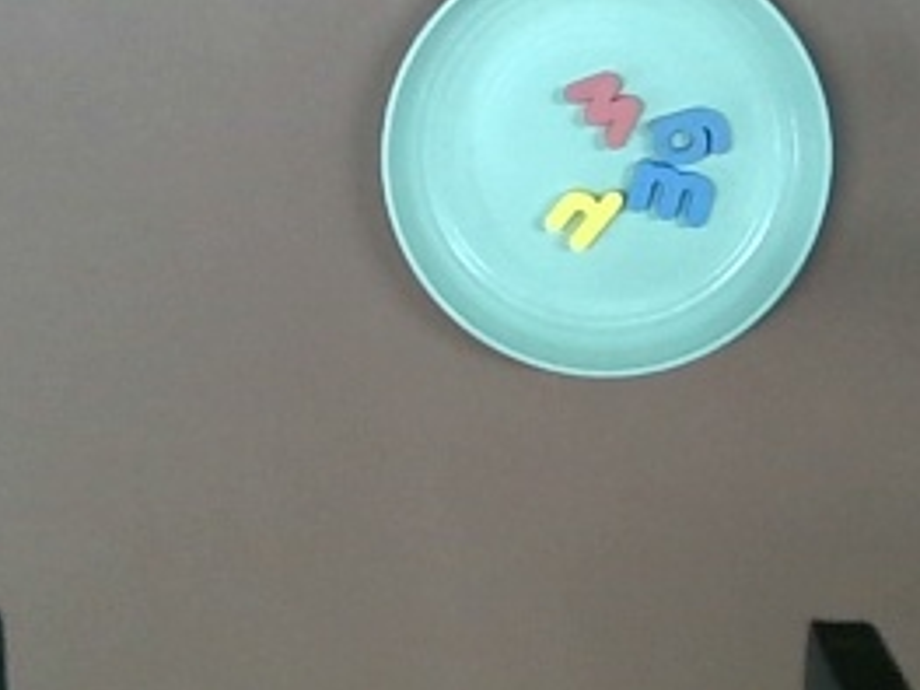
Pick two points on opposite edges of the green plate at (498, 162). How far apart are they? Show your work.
Real size ≈ 20.1 cm
Edge pixels: (383, 155), (834, 155)
Size in pixels = 834 − 383 = 451 px
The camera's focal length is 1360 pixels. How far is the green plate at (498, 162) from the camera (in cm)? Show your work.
Distance = focal length × real size ÷ size in pixels = 1360 × 20.1 ÷ 451 = 60.6 cm
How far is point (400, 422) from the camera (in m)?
0.661
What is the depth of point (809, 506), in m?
0.659
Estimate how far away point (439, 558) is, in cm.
67.3
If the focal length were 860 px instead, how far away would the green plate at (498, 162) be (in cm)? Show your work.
Distance = focal length × real size ÷ size in pixels = 860 × 20.1 ÷ 451 = 38.3 cm
